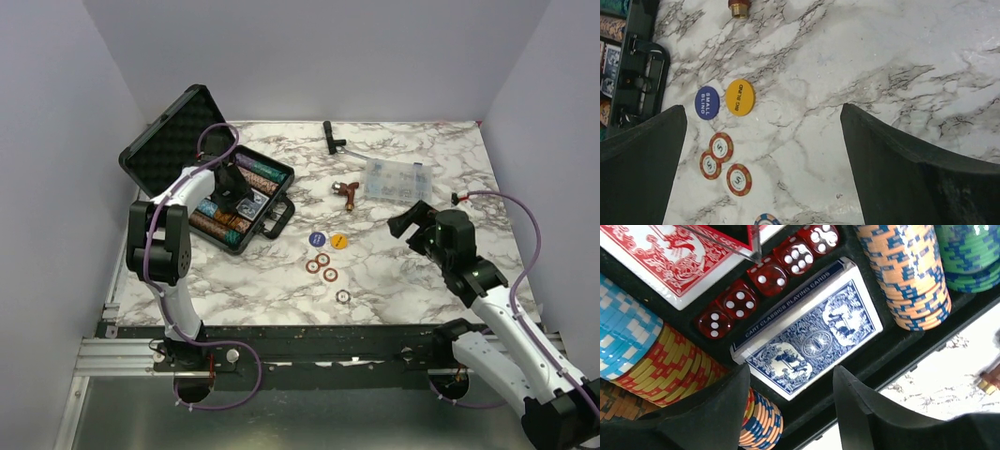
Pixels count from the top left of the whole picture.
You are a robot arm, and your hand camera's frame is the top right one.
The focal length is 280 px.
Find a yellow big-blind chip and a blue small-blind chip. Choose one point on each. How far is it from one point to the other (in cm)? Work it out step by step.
Yellow big-blind chip: at (741, 98), depth: about 35.8 cm
Blue small-blind chip: at (707, 102), depth: about 39.2 cm
Gap in the image plane: about 5.2 cm
Depth gap = 39.2 - 35.8 = 3.4 cm
Straight-line distance = sqrt(gap in the image plane^2 + depth gap^2) = sqrt(5.2^2 + 3.4^2) = 6.2 cm
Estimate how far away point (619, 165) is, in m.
0.08
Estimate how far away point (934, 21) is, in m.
0.24
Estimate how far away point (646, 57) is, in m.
0.47
